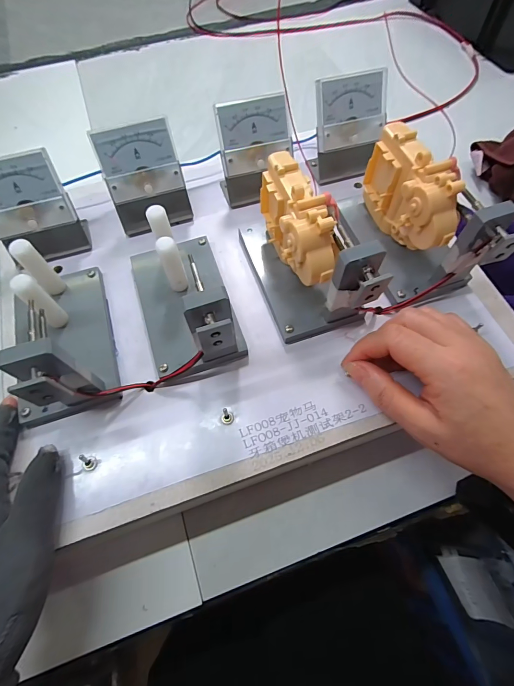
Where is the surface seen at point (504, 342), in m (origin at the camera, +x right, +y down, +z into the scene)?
(0.196, -0.001, 0.277)

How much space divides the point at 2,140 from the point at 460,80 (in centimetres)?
69.2

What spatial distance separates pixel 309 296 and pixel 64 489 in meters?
0.223

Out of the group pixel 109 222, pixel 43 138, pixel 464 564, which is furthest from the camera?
pixel 43 138

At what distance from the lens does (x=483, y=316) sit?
28.7 centimetres

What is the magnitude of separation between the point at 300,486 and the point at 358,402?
9.6cm

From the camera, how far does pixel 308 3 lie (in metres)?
0.653

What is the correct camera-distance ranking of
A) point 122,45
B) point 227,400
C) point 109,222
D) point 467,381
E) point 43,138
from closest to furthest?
point 467,381 → point 227,400 → point 109,222 → point 43,138 → point 122,45

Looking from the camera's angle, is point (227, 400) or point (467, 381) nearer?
point (467, 381)

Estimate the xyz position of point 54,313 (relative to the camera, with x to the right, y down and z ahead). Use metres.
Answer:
(-0.150, -0.021, 0.259)

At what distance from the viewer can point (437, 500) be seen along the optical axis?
288 millimetres

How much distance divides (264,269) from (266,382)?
0.101m

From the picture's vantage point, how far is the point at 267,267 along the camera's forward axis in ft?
0.987

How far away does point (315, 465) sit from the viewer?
302 mm

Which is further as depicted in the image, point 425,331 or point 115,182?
point 115,182

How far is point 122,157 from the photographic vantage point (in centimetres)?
28.7

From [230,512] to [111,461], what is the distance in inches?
4.28

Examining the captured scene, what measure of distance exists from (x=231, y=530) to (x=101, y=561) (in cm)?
10.2

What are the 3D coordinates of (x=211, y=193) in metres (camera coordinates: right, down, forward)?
(-0.045, -0.148, 0.347)

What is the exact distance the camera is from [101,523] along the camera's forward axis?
22.1cm

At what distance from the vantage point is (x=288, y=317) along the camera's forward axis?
10.89 inches

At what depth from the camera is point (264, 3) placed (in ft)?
2.180

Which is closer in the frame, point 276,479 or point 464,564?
point 276,479
